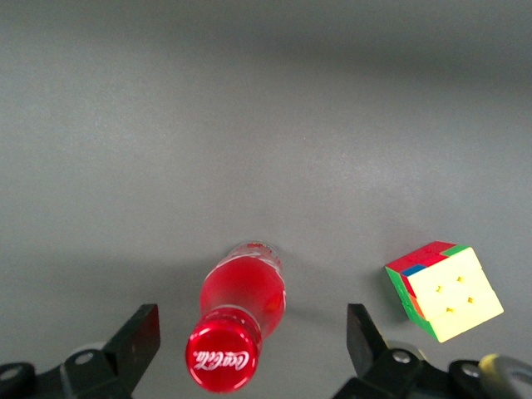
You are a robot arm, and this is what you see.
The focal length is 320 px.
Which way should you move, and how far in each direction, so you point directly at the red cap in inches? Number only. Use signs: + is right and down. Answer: [-0.3, +0.0]
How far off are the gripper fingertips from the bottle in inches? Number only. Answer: 1.1
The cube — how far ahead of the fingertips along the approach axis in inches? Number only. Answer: 3.4
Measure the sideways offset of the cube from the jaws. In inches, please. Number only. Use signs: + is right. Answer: +5.7
